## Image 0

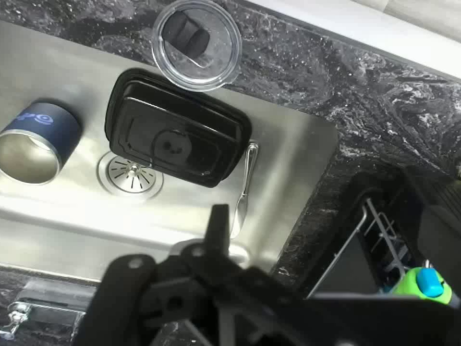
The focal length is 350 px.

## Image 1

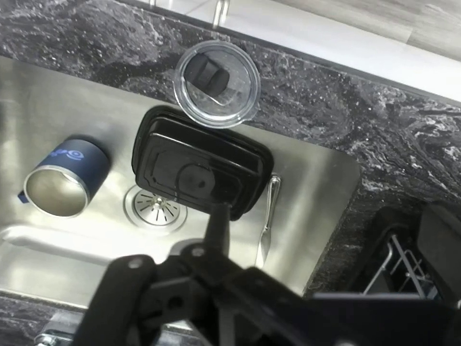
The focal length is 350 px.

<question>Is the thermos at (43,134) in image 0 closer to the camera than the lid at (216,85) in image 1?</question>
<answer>no</answer>
